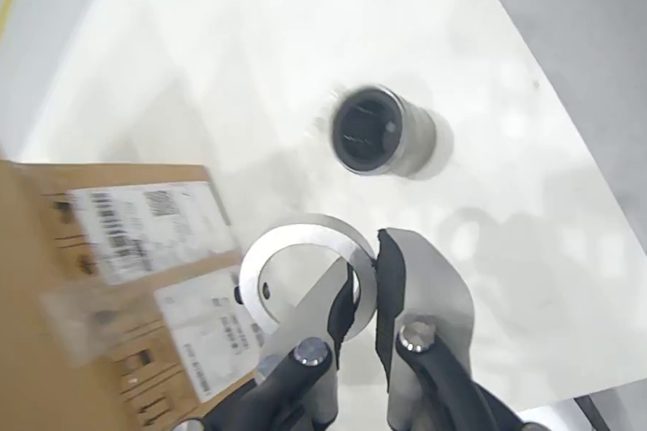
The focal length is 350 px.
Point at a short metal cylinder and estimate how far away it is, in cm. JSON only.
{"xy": [380, 134], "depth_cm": 25.4}
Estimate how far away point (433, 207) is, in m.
0.263
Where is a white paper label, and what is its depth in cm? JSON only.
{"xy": [145, 229], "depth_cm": 28.0}
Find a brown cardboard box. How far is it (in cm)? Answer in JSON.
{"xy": [58, 383], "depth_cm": 19.3}
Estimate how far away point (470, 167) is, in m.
0.244
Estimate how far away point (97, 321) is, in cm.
23.0
